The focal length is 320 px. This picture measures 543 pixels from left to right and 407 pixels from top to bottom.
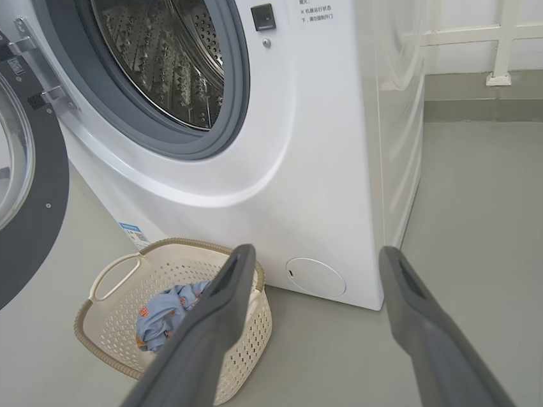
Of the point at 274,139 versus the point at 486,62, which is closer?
the point at 274,139

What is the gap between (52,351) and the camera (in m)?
0.655

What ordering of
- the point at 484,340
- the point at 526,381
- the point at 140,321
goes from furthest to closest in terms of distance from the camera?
the point at 140,321
the point at 484,340
the point at 526,381

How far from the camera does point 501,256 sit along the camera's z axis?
1.732 ft

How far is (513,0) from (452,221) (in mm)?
662

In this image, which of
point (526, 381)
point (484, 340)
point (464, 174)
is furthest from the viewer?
point (464, 174)

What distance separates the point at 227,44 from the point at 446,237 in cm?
52.9

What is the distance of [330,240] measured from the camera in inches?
17.08

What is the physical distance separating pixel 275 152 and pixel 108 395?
1.623ft

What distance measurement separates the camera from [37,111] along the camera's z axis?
50.4 cm

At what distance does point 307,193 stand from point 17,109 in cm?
43.8

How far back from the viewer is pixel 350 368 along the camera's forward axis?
460 millimetres

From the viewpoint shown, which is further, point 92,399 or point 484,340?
point 92,399

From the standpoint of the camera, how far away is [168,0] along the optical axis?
0.625 meters

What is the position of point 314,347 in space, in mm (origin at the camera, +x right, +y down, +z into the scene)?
(69, 232, 503)

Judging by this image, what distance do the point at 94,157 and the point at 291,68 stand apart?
1.416 feet

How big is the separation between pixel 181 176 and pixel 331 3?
1.178 feet

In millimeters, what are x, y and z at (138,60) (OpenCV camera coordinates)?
(-230, -249, 574)

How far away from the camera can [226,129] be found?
0.410 meters

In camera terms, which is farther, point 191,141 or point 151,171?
point 151,171

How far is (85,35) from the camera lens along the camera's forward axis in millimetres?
488

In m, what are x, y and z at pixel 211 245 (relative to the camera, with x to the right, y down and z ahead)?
(-0.102, 0.073, 0.568)

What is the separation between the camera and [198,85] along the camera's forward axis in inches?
24.20
